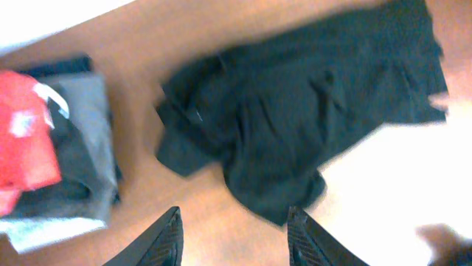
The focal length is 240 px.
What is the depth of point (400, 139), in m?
0.469
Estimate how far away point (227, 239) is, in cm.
44.4
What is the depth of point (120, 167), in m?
0.454
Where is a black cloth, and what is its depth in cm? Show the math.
Pixel: (274, 103)
Endpoints: (165, 165), (442, 77)
Apparent size = √((442 - 165)² + (165 - 77)²) = 291 px
Actual size ≈ 56.9 cm
Depth = focal length · actual size / apparent size = 240 · 56.9 / 291 = 46.9 cm
